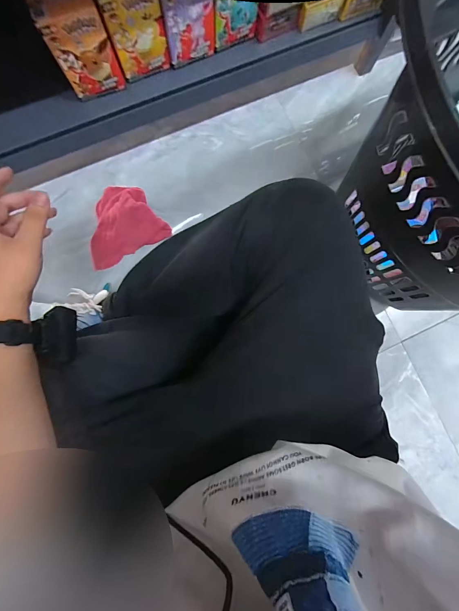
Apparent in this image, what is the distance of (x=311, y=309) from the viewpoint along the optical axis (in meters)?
0.402

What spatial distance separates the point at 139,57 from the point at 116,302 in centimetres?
40.3

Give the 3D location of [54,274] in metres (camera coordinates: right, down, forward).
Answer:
(-0.341, -0.062, 0.564)

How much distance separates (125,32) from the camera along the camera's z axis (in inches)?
16.35

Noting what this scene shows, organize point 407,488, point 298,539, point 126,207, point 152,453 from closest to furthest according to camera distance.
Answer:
point 298,539
point 407,488
point 152,453
point 126,207

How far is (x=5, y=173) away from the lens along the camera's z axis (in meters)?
0.331

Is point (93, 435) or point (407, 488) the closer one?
point (407, 488)

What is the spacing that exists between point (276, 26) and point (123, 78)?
28.7 cm

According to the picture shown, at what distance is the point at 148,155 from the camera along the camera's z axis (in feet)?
1.994

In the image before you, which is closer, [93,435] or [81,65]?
[93,435]

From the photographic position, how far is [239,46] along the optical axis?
1.689ft

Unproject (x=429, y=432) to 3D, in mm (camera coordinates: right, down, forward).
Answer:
(398, 252, 554)

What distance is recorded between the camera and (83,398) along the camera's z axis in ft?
1.175

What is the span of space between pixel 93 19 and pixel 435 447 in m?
0.910

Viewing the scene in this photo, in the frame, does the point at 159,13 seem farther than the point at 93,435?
Yes

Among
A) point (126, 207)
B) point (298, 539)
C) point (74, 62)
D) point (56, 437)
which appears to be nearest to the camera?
point (298, 539)

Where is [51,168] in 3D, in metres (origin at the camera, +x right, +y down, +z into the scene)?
(-0.345, -0.266, 0.555)

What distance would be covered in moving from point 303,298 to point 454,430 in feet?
1.486

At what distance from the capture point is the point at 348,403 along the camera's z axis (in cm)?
39.1

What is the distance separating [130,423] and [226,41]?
25.47 inches

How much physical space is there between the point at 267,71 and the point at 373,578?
78.9cm

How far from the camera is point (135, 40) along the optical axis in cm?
43.1

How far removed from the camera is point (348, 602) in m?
0.152
